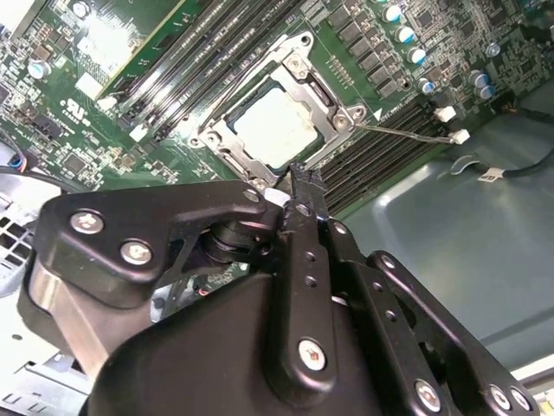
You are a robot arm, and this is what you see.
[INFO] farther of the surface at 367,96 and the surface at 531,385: The surface at 367,96
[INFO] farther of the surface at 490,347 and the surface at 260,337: The surface at 490,347
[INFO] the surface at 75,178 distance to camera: 242 mm
